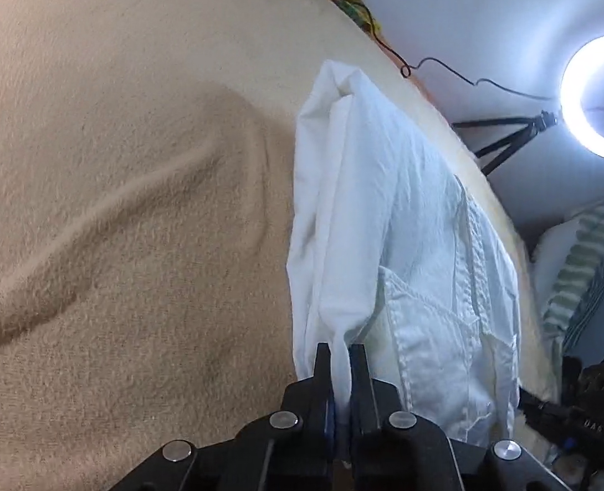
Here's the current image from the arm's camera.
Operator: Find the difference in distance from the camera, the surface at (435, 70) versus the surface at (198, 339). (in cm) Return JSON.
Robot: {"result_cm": 41.1}
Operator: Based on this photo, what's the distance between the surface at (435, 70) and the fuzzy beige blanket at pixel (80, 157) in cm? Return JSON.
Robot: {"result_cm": 58.5}
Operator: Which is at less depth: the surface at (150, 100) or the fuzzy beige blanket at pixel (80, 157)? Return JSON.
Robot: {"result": "fuzzy beige blanket at pixel (80, 157)"}
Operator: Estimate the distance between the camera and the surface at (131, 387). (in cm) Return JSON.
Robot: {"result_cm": 7.8}
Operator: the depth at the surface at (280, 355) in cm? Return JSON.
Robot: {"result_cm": 11.8}
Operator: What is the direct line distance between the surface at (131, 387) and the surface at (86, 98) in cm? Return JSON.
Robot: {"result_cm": 9.8}
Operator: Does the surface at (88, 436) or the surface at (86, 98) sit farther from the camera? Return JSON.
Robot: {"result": "surface at (86, 98)"}
